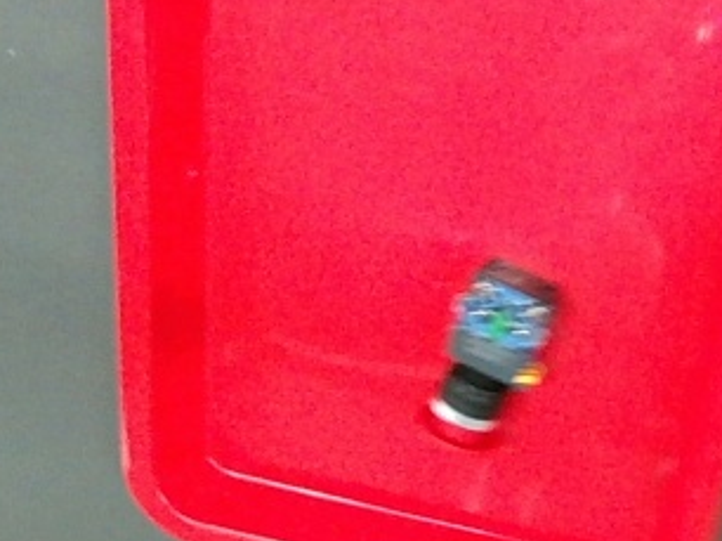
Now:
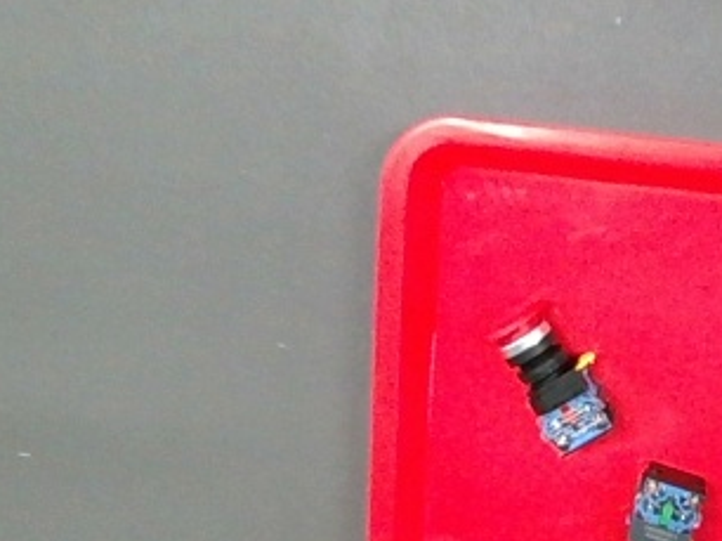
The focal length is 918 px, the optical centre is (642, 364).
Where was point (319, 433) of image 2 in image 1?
[64, 175]
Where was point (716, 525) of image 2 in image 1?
[563, 349]
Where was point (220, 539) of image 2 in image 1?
out of view
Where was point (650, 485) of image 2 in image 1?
[482, 286]
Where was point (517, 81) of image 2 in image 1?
out of view
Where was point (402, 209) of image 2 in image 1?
out of view
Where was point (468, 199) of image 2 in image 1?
out of view
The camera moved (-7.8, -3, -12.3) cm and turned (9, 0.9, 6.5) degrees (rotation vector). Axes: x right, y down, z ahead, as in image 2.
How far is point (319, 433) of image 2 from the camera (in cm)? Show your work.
In image 1: (64, 175)
Lens distortion: small
Corrected for the turn = (64, 175) rotated by (-9, -0.9, -6.5) degrees = (43, 387)
Shift in x = 43 - 319 = -276 px
Pixels from centre = 43 - 642 = -599 px
Depth = (focal length · move right - pixels from centre · move ahead) / shift = (918 · (-7.8) - (-599) · (-12.3)) / (-276) = (-7160.4 - 7367.7) / (-276) = -14528.1 / (-276) = 52.6 cm
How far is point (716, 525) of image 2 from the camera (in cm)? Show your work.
In image 1: (563, 349)
Lens distortion: small
Corrected for the turn = (563, 349) rotated by (-9, -0.9, -6.5) degrees = (555, 504)
Shift in x = 555 - 716 = -161 px
Pixels from centre = 555 - 642 = -87 px
Depth = (focal length · move right - pixels from centre · move ahead) / shift = (918 · (-7.8) - (-87) · (-12.3)) / (-161) = (-7160.4 - 1070.1) / (-161) = -8230.5 / (-161) = 51.1 cm
